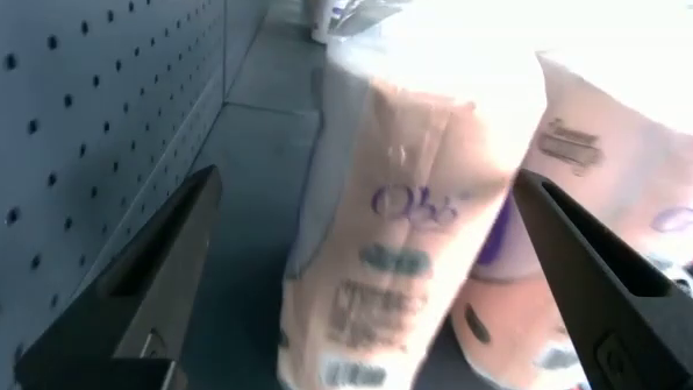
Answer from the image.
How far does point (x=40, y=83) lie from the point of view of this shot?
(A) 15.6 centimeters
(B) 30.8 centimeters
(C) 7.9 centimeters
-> A
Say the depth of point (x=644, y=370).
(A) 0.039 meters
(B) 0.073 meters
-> B
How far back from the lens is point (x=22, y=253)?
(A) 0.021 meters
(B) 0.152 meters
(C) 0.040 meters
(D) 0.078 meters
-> B
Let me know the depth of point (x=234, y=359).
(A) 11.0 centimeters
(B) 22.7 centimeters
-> B
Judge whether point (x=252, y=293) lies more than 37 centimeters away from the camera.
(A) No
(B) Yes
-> A
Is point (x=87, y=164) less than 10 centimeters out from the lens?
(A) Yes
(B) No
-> B
